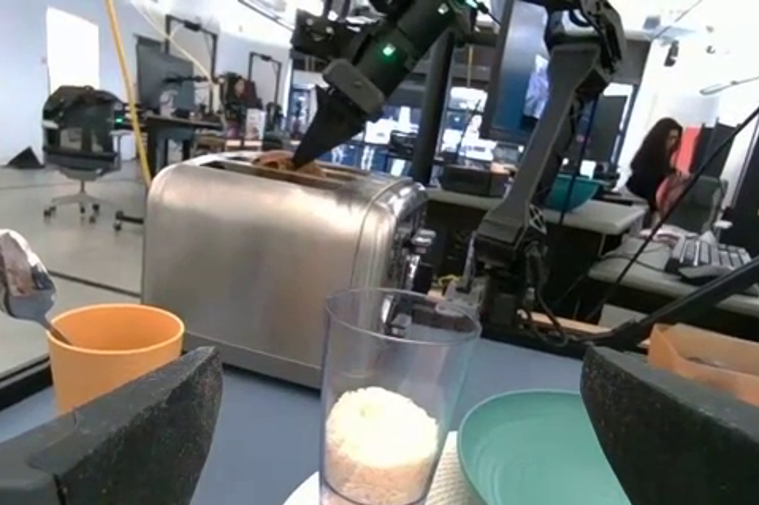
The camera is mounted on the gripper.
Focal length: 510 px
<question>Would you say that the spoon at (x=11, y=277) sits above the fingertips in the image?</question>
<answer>Yes.</answer>
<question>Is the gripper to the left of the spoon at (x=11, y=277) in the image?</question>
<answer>No</answer>
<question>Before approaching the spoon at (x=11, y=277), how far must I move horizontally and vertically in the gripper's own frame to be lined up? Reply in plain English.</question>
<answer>In the gripper's own frame, pointing the fingers straight at the spoon at (x=11, y=277) calls for a shift of 8.0 inches to the left and 1.4 inches down.</answer>
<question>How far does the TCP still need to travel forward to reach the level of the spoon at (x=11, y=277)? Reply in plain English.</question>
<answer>Along the gripper's pointing direction, the spoon at (x=11, y=277) lies ahead of the fingertips by 6.7 inches.</answer>
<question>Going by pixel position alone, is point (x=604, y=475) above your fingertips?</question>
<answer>No.</answer>
